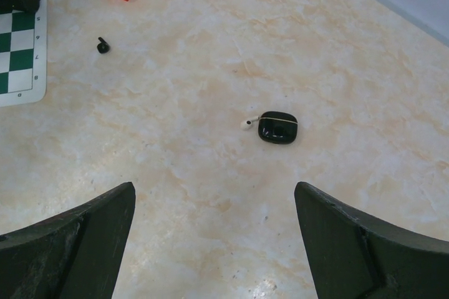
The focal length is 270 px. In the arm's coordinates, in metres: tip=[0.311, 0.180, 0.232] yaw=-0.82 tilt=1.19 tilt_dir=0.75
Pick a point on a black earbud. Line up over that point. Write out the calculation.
Black earbud: at (103, 47)
Where the gripper would land: (215, 219)
Error right in the picture ≈ -0.178 m
Error up in the picture ≈ 0.258 m
Picture right, in the arm's axes = (cos(yaw), sin(yaw)) = (cos(-0.82), sin(-0.82)) = (0.682, -0.731)
Picture up, in the arm's axes = (-sin(yaw), cos(yaw)) = (0.731, 0.682)
Move = error right * picture right + error up * picture up = -0.178 * (0.682, -0.731) + 0.258 * (0.731, 0.682) = (0.067, 0.306) m
New position = tip + move = (0.311, 0.180) + (0.067, 0.306) = (0.378, 0.486) m
Length of the move = sqrt(0.067^2 + 0.306^2) = 0.313 m
Lined up already (within 0.02 m)? 0.313 >= 0.02, so no
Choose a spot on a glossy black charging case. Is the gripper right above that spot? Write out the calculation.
Glossy black charging case: at (277, 123)
Where the gripper would land: (215, 219)
Error right in the picture ≈ 0.083 m
Error up in the picture ≈ 0.125 m
Picture right, in the arm's axes = (cos(yaw), sin(yaw)) = (cos(-0.82), sin(-0.82)) = (0.682, -0.731)
Picture up, in the arm's axes = (-sin(yaw), cos(yaw)) = (0.731, 0.682)
Move = error right * picture right + error up * picture up = 0.083 * (0.682, -0.731) + 0.125 * (0.731, 0.682) = (0.148, 0.025) m
New position = tip + move = (0.311, 0.180) + (0.148, 0.025) = (0.459, 0.205) m
Length of the move = sqrt(0.148^2 + 0.025^2) = 0.150 m
Lined up (within 0.02 m)? 0.150 >= 0.02, so no
